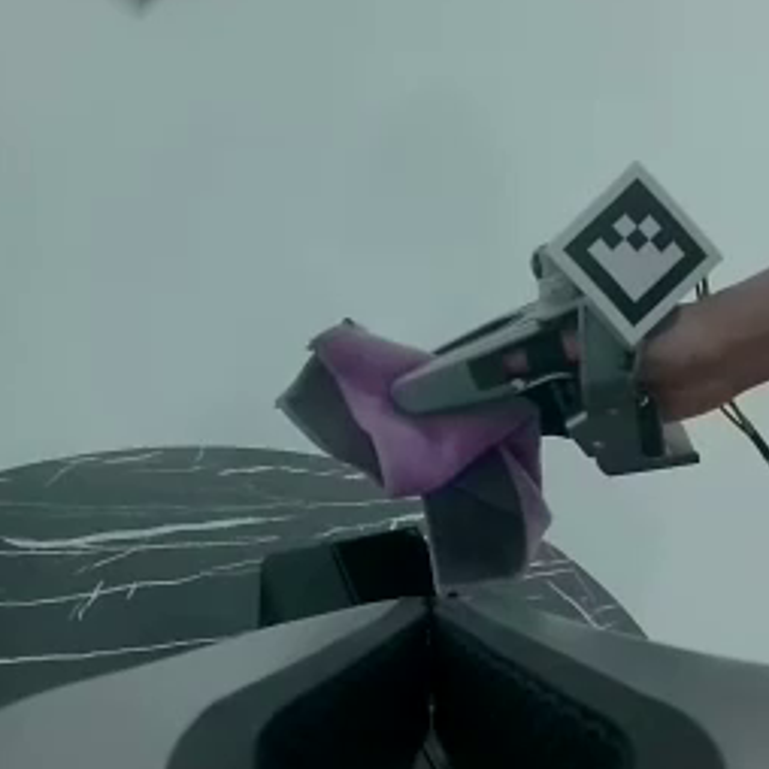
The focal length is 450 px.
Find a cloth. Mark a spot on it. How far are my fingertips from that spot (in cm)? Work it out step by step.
Where the fingertips would meet: pixel (459, 593), depth ≈ 11.0 cm
Cloth: pixel (473, 467), depth ≈ 28.4 cm
Ahead = object depth − fingertip depth = 28.4 − 11.0 = 17.4 cm
Right of the fingertips ≈ 2.1 cm
Down from the fingertips ≈ 0.0 cm
Total distance = √(ahead² + right² + down²) = √(17.4² + 2.1² + 0.0²) = 17.5 cm
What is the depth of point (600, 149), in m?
0.736
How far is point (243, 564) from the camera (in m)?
0.407
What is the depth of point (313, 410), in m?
0.302
